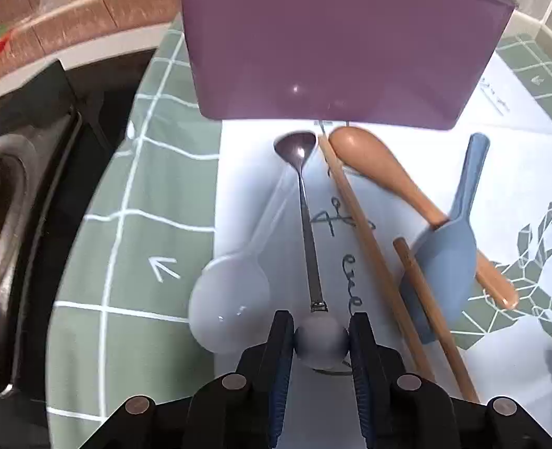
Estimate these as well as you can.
The direct distance between the wooden spoon at (386, 170) and the green grid mat at (131, 258) works out to 13.9 centimetres.
From where the picture was taken, the metal spoon at (308, 227) is about 15.8 centimetres away.
The purple utensil holder at (339, 45) and the spot at pixel (389, 159) differ in depth, and the closer of them is the purple utensil holder at (339, 45).
